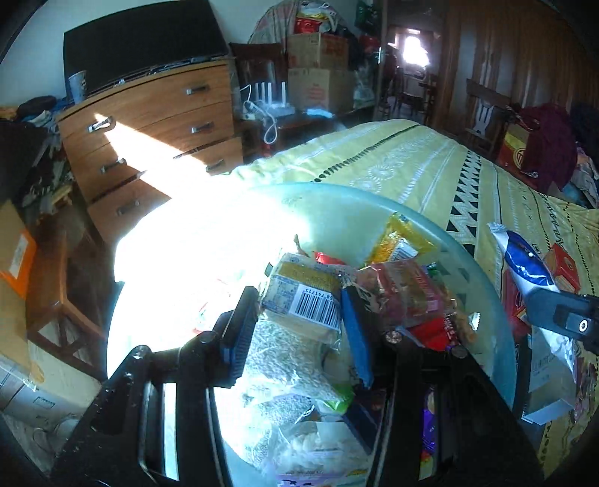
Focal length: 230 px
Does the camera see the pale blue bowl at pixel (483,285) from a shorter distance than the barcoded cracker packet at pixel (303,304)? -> no
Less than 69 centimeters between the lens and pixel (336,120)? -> no
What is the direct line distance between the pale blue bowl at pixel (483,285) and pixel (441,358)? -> about 187 millimeters
